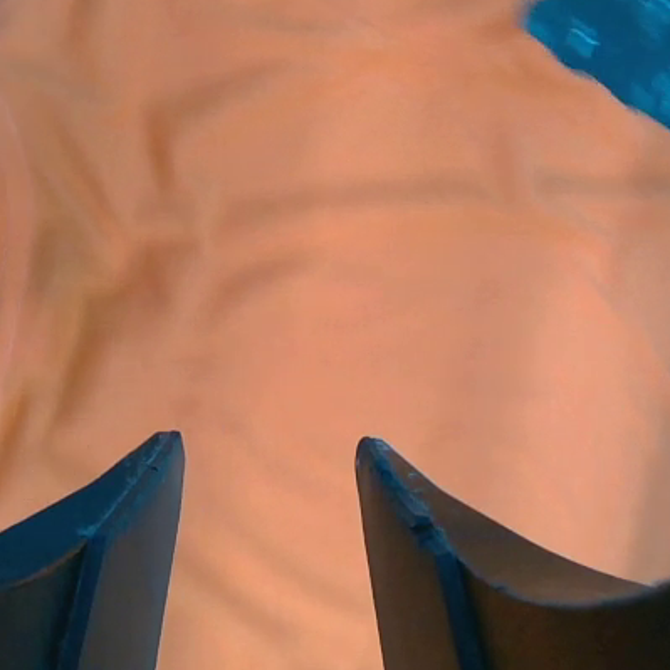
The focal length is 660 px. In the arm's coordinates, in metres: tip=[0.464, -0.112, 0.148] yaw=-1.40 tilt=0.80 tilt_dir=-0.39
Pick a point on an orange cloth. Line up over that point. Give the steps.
Orange cloth: pixel (293, 209)
Going straight down, the gripper lands at: (107, 351)
Offset right in the image ≈ 0.087 m
Offset up in the image ≈ 0.060 m
Image right, in the arm's axes = (cos(yaw), sin(yaw)) = (cos(-1.40), sin(-1.40)) = (0.170, -0.985)
Image up, in the arm's axes = (-sin(yaw), cos(yaw)) = (0.985, 0.170)
Move = offset right × image right + offset up × image up = 0.087 × (0.170, -0.985) + 0.060 × (0.985, 0.170) = (0.074, -0.075) m
Target = tip + move = (0.464, -0.112) + (0.074, -0.075) = (0.538, -0.187) m
Distance to move = √(0.074² + (-0.075)²) = 0.105 m
Lined up before the move (within 0.02 m)? 0.105 ≥ 0.02, so no
